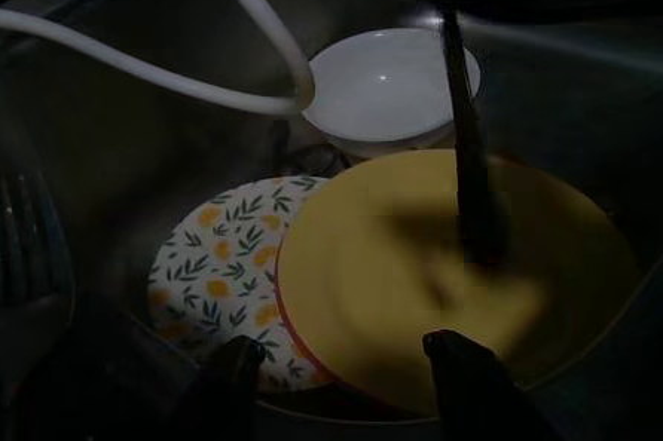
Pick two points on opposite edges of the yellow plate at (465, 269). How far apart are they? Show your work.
True size ≈ 19.8 cm
Edge pixels: (286, 319), (614, 228)
Size in the image = √((614 − 286)² + (319 − 228)²) = 340 px
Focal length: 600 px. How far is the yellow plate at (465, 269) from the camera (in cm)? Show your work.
Distance = focal length × true size / size in the image = 600 × 19.8 / 340 = 34.9 cm
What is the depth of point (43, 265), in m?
0.18
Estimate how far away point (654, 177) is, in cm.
41.3
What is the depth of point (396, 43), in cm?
51.4
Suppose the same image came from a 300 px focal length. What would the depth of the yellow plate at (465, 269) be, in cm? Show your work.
Distance = focal length × true size / size in the image = 300 × 19.8 / 340 = 17.5 cm
